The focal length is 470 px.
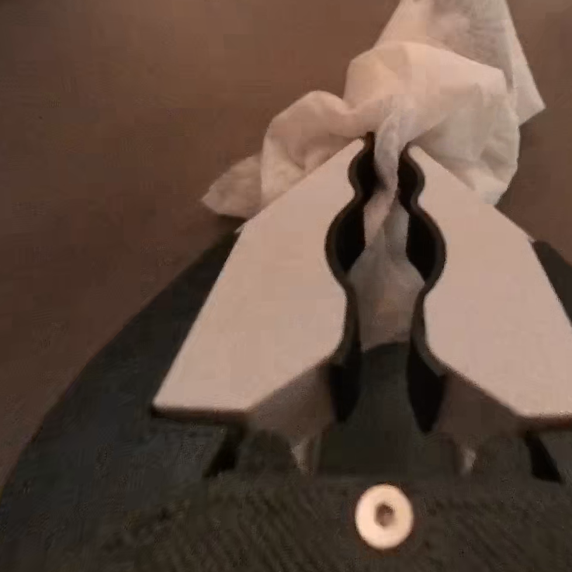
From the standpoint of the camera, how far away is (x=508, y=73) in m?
0.13

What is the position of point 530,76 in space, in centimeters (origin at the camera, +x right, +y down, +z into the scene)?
(8.1, -6.8, 13.3)

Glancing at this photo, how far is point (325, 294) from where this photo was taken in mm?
84

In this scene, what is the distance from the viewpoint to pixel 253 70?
0.15 meters

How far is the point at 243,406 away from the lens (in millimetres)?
72

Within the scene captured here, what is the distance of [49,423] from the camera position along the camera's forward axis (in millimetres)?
75

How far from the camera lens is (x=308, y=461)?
150 millimetres

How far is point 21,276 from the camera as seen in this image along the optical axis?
15.5 cm

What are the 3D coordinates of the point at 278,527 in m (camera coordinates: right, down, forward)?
(0.000, 0.024, 0.056)

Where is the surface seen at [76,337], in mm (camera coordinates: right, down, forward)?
(-55, 12, 154)

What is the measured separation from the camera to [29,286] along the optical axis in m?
0.15

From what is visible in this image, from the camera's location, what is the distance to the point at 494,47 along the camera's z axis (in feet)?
0.42
